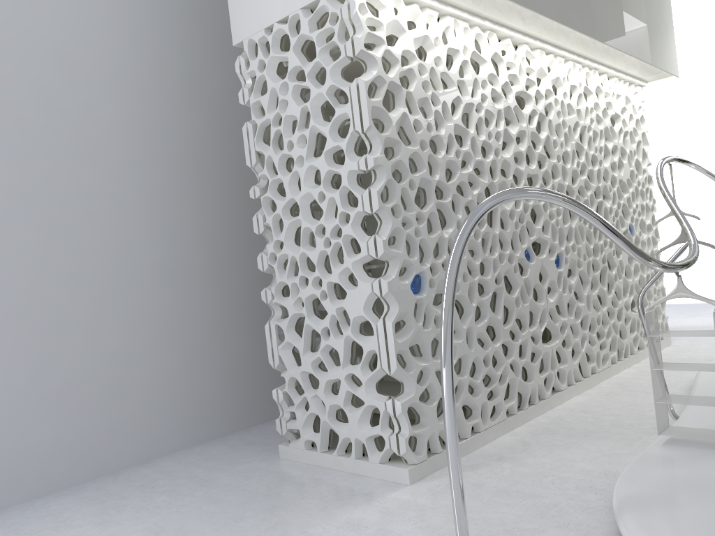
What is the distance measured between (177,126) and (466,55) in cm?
253

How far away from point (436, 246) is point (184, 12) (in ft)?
10.6

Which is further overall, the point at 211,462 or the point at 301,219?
the point at 211,462

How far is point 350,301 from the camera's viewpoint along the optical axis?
4010 mm

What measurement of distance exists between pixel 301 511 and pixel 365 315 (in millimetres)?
1223

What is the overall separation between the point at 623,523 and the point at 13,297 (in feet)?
13.3

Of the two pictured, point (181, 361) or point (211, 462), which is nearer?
point (211, 462)

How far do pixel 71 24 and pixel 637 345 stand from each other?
6188 mm

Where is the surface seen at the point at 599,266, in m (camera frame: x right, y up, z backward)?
(2.39, 0.02, -6.11)

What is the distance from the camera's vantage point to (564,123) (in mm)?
5805

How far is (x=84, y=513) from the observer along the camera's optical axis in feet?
13.0

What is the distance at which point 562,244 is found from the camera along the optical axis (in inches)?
220

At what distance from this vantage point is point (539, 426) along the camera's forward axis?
15.5 ft

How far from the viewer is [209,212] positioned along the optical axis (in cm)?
556

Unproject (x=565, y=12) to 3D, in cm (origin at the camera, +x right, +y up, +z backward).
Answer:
(169, 207, -502)

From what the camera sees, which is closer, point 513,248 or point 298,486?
point 298,486

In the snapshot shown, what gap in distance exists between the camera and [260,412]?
19.0ft

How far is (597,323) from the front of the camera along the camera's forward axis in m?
5.95

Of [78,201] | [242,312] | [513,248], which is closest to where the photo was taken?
[78,201]

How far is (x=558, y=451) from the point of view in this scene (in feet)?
13.5

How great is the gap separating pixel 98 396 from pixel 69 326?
0.58m

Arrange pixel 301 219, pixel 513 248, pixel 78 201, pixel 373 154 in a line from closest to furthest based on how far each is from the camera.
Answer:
pixel 373 154 → pixel 301 219 → pixel 78 201 → pixel 513 248

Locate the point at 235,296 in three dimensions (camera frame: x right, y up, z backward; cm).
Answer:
(-112, -27, -569)
